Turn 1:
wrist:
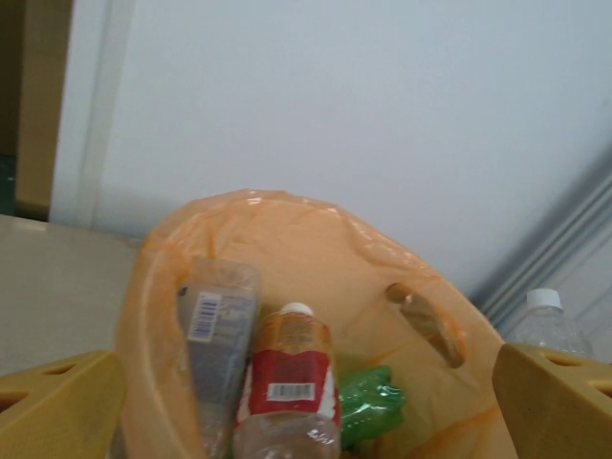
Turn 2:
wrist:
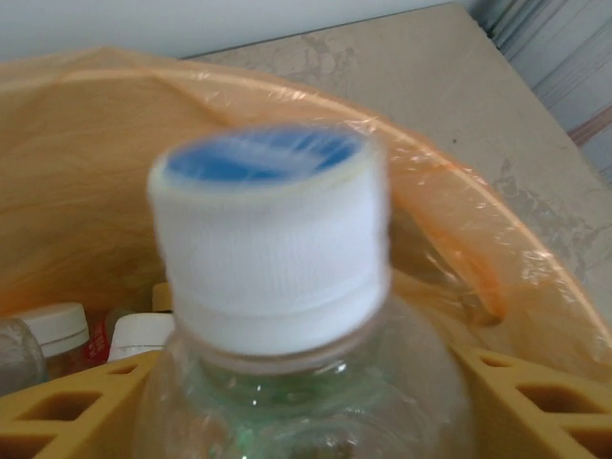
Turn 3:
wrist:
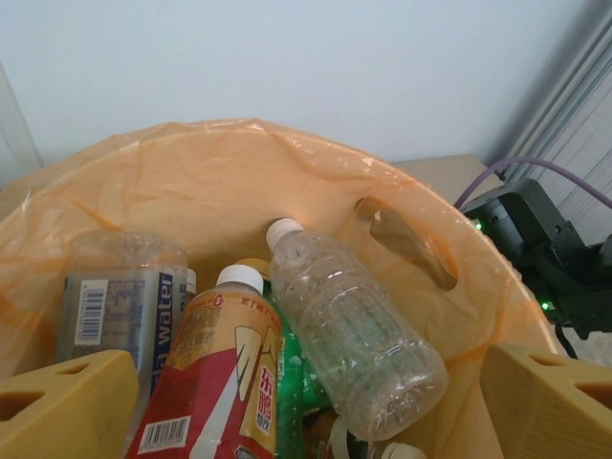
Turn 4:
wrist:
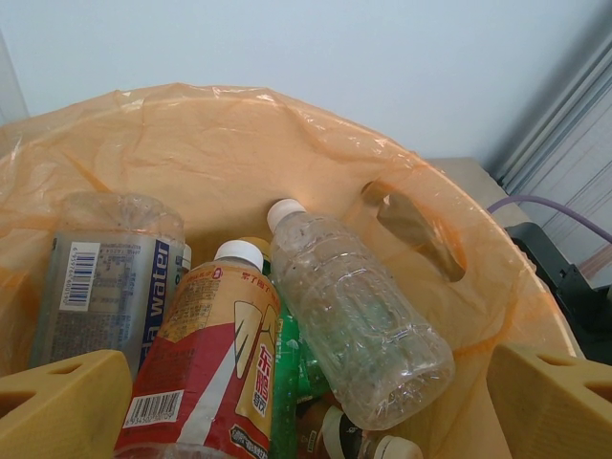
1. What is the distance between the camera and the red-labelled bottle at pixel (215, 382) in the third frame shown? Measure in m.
0.166 meters
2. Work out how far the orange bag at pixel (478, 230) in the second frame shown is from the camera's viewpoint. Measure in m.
0.134 meters
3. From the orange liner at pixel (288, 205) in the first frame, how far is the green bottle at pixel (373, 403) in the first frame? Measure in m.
0.178 meters
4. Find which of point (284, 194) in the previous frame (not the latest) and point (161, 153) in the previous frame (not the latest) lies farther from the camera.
point (284, 194) in the previous frame (not the latest)
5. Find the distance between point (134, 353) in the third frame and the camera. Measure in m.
0.182 meters
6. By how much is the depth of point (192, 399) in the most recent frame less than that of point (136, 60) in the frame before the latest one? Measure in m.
0.338 meters
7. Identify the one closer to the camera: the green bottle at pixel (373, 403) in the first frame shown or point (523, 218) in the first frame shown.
the green bottle at pixel (373, 403) in the first frame shown
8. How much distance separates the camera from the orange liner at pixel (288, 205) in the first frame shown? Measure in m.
0.309 meters
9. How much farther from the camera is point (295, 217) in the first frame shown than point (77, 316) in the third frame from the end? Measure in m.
0.154 meters
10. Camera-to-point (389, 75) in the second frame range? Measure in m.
0.569 meters
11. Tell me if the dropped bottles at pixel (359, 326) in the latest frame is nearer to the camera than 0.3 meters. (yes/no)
yes
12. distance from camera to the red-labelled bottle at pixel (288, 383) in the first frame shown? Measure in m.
0.206 meters
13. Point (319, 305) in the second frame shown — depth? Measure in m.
0.069 meters
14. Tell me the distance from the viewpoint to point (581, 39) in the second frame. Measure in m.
0.608 meters
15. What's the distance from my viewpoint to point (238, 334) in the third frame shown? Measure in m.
0.186 meters
